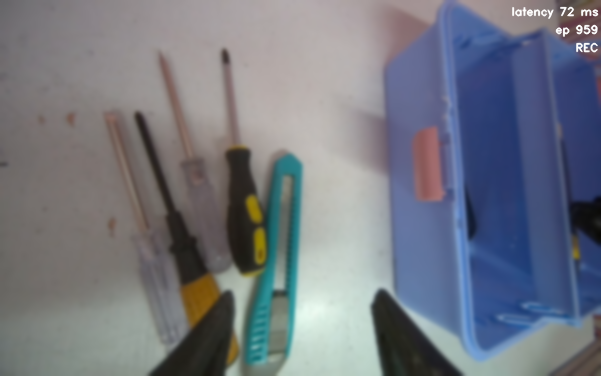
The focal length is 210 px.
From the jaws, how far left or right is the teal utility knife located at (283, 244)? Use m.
left: 0.014
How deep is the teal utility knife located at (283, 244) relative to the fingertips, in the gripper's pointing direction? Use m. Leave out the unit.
0.067
